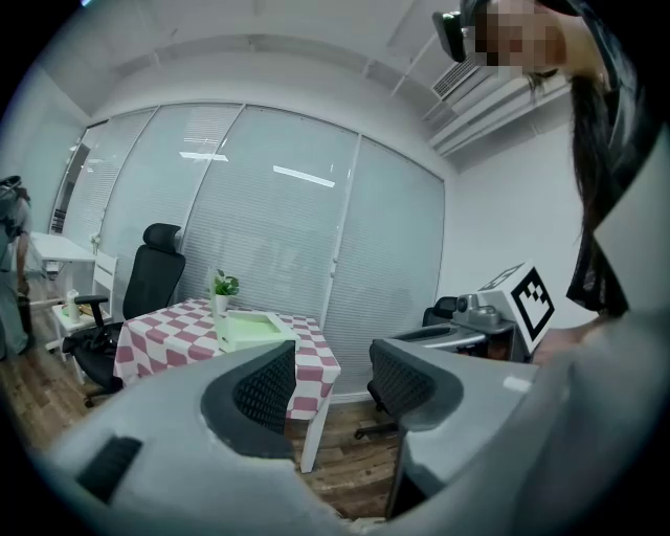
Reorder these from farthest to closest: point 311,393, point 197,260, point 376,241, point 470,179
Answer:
point 470,179
point 376,241
point 197,260
point 311,393

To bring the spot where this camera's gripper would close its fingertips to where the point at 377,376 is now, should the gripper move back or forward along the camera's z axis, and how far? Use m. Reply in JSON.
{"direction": "back", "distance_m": 0.023}

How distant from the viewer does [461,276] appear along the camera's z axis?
4.393ft

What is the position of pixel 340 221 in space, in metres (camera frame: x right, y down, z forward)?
(0.033, -0.340, 1.178)

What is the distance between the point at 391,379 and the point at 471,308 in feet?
0.470

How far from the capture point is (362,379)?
1.211 meters

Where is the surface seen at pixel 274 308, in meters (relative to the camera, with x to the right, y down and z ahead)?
(-0.424, 0.292, 1.026)

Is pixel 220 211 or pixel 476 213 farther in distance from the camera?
pixel 476 213

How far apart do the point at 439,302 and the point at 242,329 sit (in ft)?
4.694

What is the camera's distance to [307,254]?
43.32 inches

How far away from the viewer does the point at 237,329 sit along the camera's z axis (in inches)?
23.60

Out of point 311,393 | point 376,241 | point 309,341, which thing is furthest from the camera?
point 376,241

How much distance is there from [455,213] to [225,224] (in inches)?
89.68

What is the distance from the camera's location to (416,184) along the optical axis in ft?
4.730

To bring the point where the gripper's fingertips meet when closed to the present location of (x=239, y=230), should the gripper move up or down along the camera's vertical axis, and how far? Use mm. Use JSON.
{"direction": "up", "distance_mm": 293}

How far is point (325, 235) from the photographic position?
114.1 cm

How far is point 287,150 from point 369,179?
0.725 meters

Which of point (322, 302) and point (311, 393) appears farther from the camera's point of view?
point (322, 302)

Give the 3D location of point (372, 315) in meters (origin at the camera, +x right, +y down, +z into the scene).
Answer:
(0.292, 0.408, 1.242)

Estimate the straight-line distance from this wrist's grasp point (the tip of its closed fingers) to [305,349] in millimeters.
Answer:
586

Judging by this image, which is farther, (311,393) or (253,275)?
(253,275)

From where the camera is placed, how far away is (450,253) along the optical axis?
1505 mm

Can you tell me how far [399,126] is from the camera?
143.2 cm

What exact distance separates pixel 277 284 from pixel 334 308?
0.443m

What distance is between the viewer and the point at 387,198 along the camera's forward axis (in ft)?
4.345

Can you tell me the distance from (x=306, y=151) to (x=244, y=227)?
0.782 m

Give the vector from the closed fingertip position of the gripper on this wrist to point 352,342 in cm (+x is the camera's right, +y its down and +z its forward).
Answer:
(11.8, 56.3, 107.3)
